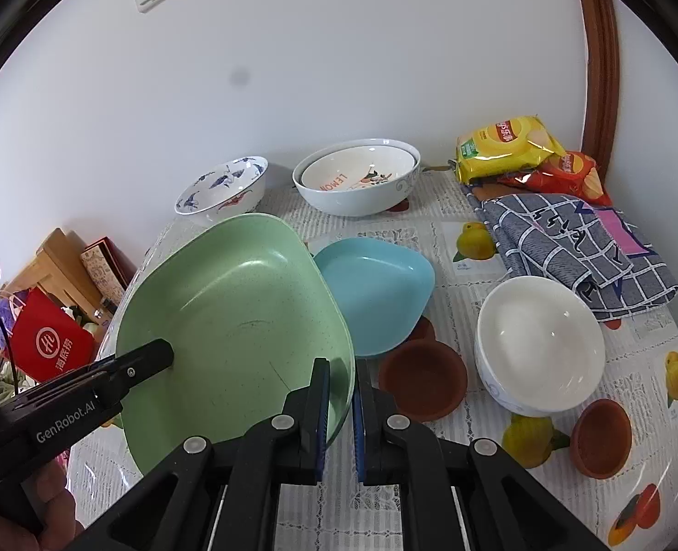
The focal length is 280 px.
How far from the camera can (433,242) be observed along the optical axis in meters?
0.346

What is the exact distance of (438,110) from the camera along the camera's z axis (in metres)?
0.435

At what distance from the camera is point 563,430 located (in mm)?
161

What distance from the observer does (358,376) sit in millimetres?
101

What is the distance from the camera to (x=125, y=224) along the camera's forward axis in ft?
2.034

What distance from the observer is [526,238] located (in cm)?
25.1

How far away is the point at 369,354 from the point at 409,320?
0.183ft

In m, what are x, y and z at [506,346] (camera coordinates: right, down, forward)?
(0.148, 0.060, 0.213)

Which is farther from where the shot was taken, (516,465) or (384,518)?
(384,518)

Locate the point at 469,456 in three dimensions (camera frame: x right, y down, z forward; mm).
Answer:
(36, 48, 59)

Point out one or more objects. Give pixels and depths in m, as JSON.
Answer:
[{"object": "white bowl", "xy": [541, 346], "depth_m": 0.204}, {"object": "blue plate", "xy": [376, 291], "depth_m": 0.307}, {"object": "checked cloth", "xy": [573, 240], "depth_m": 0.263}, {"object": "green plate", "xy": [234, 323], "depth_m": 0.157}]

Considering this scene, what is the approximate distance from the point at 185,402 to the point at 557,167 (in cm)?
54.7

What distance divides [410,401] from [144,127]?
2.256 ft

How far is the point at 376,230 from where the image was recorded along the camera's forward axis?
0.376 meters

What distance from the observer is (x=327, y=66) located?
39.4 cm

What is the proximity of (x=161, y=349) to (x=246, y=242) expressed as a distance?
86 millimetres

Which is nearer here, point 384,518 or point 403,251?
point 384,518

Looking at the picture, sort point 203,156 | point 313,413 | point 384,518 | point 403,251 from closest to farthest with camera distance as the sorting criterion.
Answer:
point 313,413
point 384,518
point 403,251
point 203,156
